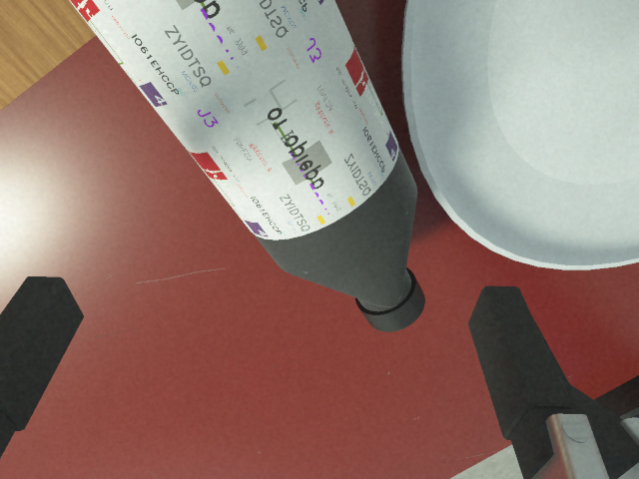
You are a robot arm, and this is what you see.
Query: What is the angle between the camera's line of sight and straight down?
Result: 35 deg
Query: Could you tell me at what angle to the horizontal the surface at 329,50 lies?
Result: 47 deg
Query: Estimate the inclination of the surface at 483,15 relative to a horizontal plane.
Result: 12 deg
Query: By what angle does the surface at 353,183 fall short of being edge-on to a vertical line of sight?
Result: 66 deg
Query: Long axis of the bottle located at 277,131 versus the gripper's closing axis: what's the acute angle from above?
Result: 61 deg
